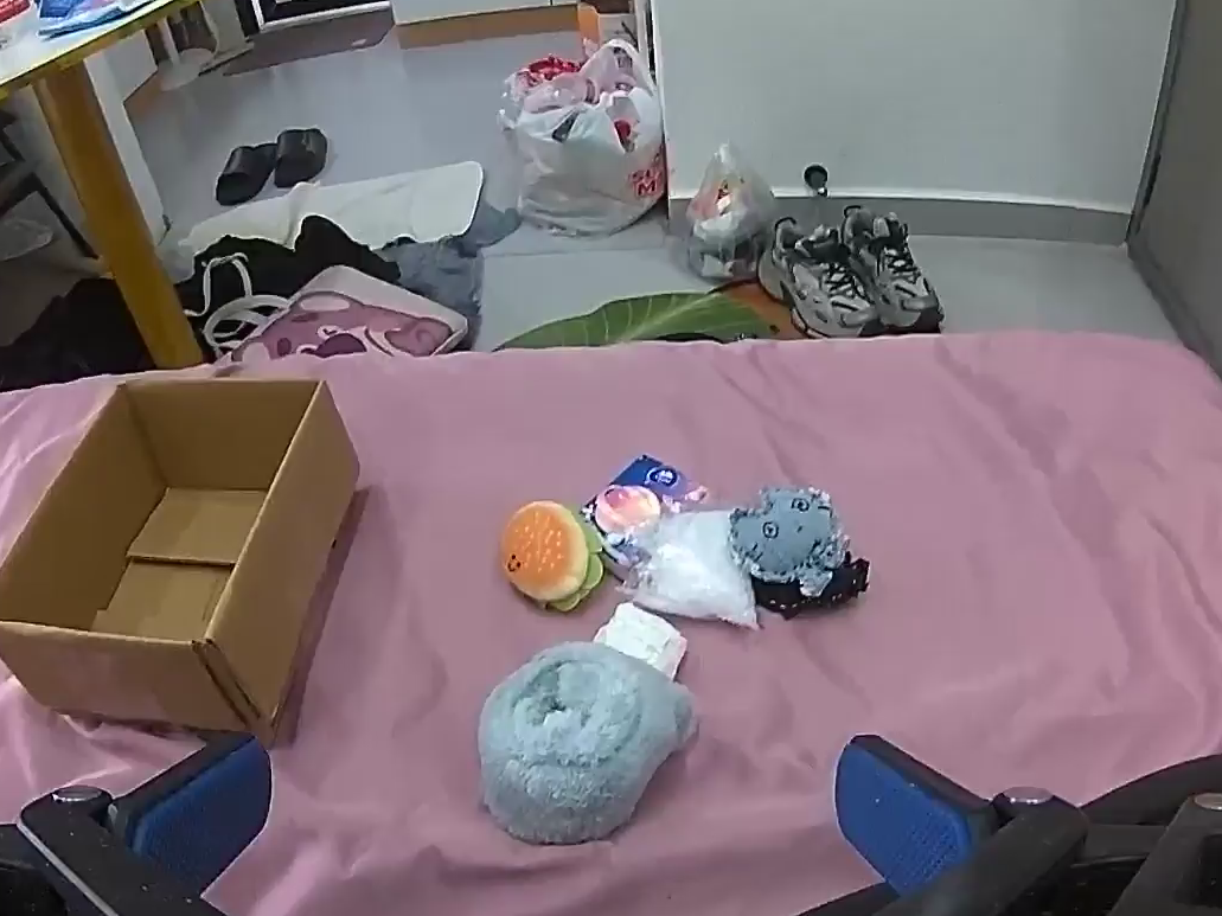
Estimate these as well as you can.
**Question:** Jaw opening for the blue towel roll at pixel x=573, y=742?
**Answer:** 8.1 cm

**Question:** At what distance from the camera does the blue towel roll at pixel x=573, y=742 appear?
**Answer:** 36.2 cm

